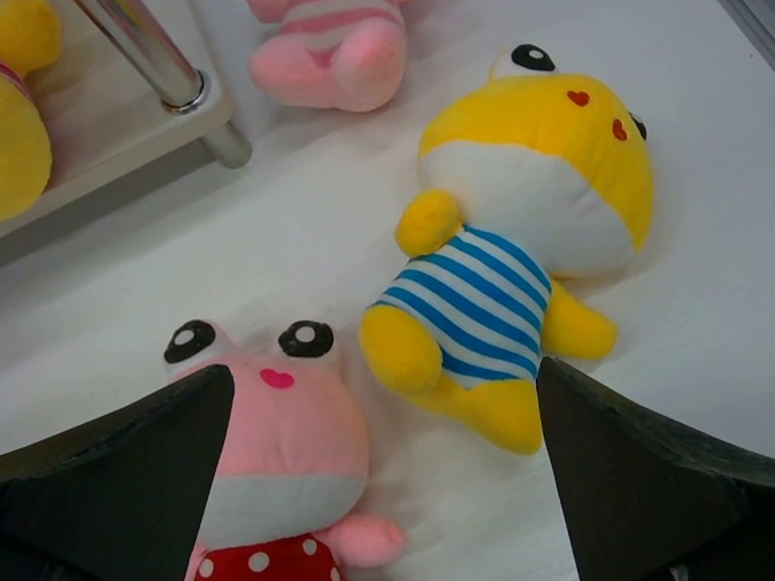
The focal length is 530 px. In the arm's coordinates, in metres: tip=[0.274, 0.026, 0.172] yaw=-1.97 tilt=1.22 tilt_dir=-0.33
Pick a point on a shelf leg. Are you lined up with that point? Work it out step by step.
Shelf leg: at (110, 4)
Going straight down, the gripper lands at: (443, 432)
Error right in the picture ≈ -0.124 m
Error up in the picture ≈ 0.171 m
Picture right, in the arm's axes = (cos(yaw), sin(yaw)) = (cos(-1.97), sin(-1.97)) = (-0.389, -0.921)
Picture up, in the arm's axes = (-sin(yaw), cos(yaw)) = (0.921, -0.389)
Move = error right × picture right + error up × picture up = -0.124 × (-0.389, -0.921) + 0.171 × (0.921, -0.389) = (0.206, 0.048) m
New position = tip + move = (0.274, 0.026) + (0.206, 0.048) = (0.480, 0.074) m
Length of the move = √(0.206² + 0.048²) = 0.212 m
Lined up (within 0.02 m)? 0.212 ≥ 0.02, so no
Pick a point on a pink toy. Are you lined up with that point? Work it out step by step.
Pink toy: at (281, 527)
Going straight down, the gripper lands at: (443, 432)
Error right in the picture ≈ -0.061 m
Error up in the picture ≈ -0.045 m
Picture right, in the arm's axes = (cos(yaw), sin(yaw)) = (cos(-1.97), sin(-1.97)) = (-0.389, -0.921)
Picture up, in the arm's axes = (-sin(yaw), cos(yaw)) = (0.921, -0.389)
Move = error right × picture right + error up × picture up = -0.061 × (-0.389, -0.921) + (-0.045) × (0.921, -0.389) = (-0.018, 0.074) m
New position = tip + move = (0.274, 0.026) + (-0.018, 0.074) = (0.256, 0.100) m
Length of the move = √((-0.018)² + 0.074²) = 0.076 m
Lined up (within 0.02 m)? 0.076 ≥ 0.02, so no
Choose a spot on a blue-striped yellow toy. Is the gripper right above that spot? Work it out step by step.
Blue-striped yellow toy: at (535, 201)
Going straight down, the gripper lands at: (443, 432)
Error right in the picture ≈ 0.053 m
Error up in the picture ≈ 0.091 m
Picture right, in the arm's axes = (cos(yaw), sin(yaw)) = (cos(-1.97), sin(-1.97)) = (-0.389, -0.921)
Picture up, in the arm's axes = (-sin(yaw), cos(yaw)) = (0.921, -0.389)
Move = error right × picture right + error up × picture up = 0.053 × (-0.389, -0.921) + 0.091 × (0.921, -0.389) = (0.063, -0.084) m
New position = tip + move = (0.274, 0.026) + (0.063, -0.084) = (0.337, -0.058) m
Length of the move = √(0.063² + (-0.084)²) = 0.105 m
Lined up (within 0.02 m)? 0.105 ≥ 0.02, so no
